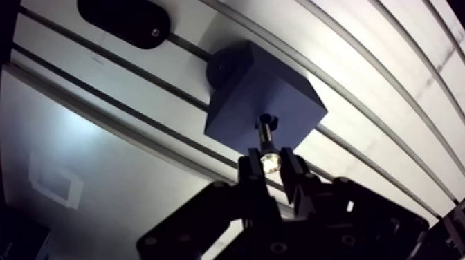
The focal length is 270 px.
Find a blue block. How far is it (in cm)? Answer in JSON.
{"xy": [242, 97], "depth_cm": 20.0}
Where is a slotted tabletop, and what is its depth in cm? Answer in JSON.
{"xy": [387, 90], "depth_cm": 26.1}
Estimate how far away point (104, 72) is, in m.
0.266
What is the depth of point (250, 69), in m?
0.188
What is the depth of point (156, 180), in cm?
33.3
